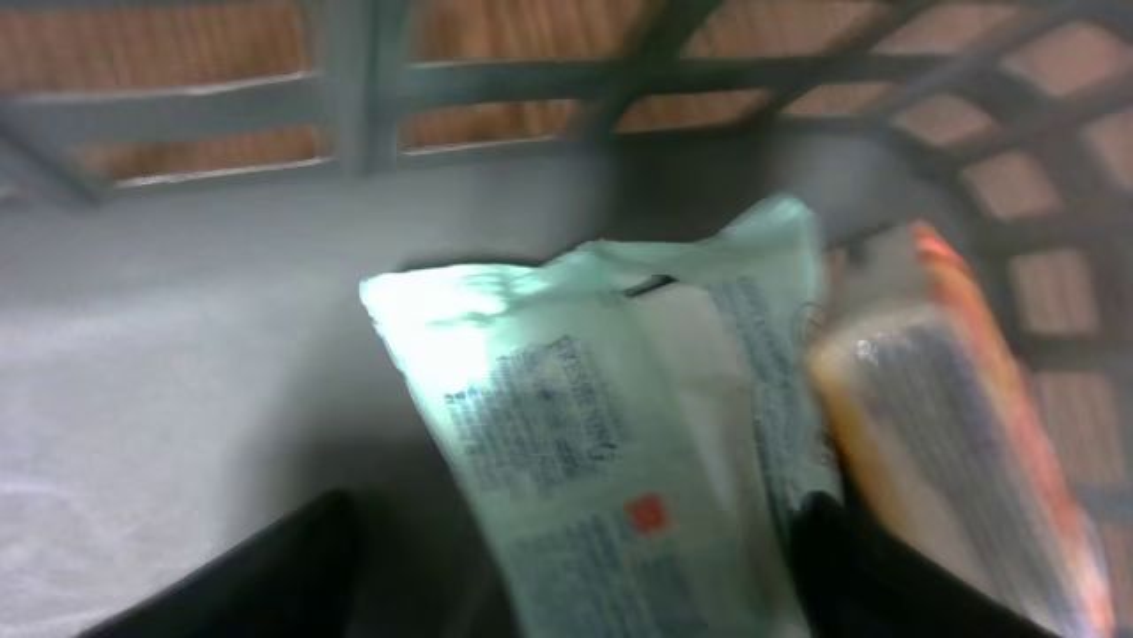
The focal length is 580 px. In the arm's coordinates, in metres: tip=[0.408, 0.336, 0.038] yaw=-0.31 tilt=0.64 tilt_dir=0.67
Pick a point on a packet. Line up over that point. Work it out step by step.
Packet: at (599, 365)
Going straight down, the gripper lands at: (565, 523)
Gap right in the picture ~ 0.002 m
Gap up in the picture ~ 0.027 m
Picture right, in the arm's axes = (cos(yaw), sin(yaw)) = (cos(-0.31), sin(-0.31)) = (0.952, -0.305)
Picture up, in the arm's axes = (-sin(yaw), cos(yaw)) = (0.305, 0.952)
Move = gap right * picture right + gap up * picture up = 0.002 * (0.952, -0.305) + 0.027 * (0.305, 0.952) = (0.010, 0.025) m
Target = tip + move = (0.408, 0.336) + (0.010, 0.025) = (0.418, 0.361) m
Length of the move = sqrt(0.010**2 + 0.025**2) = 0.027 m
Lined up to begin with (within 0.02 m)? 0.027 >= 0.02, so no
